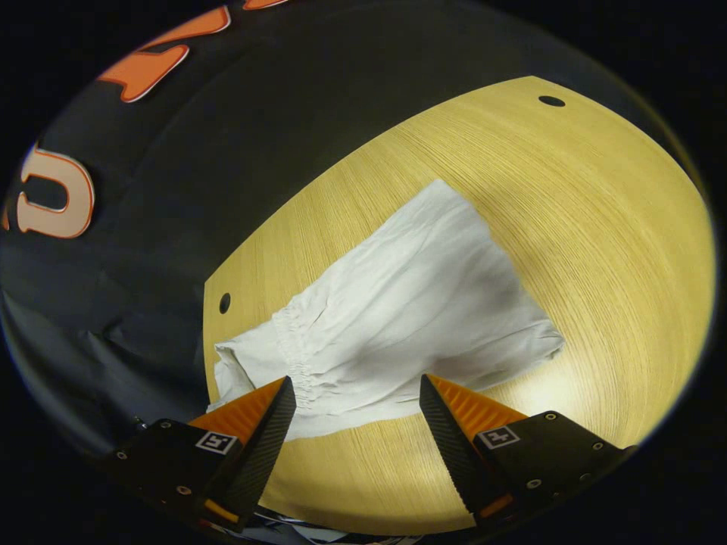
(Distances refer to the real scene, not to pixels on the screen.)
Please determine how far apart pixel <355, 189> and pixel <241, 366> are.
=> Roughly 16.4 inches.
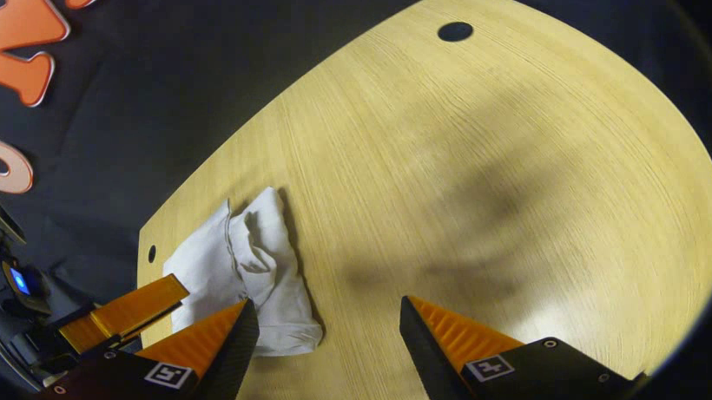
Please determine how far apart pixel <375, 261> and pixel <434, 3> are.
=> Roughly 20.0 inches.
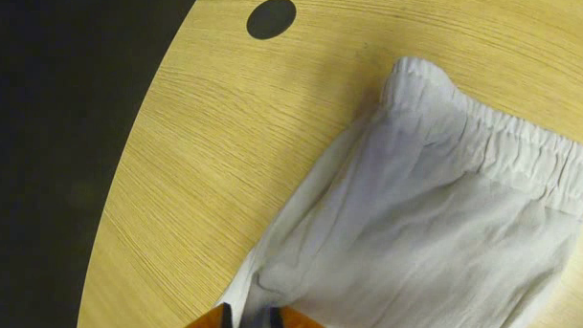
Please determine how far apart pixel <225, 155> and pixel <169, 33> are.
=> Roughly 8.7 inches.
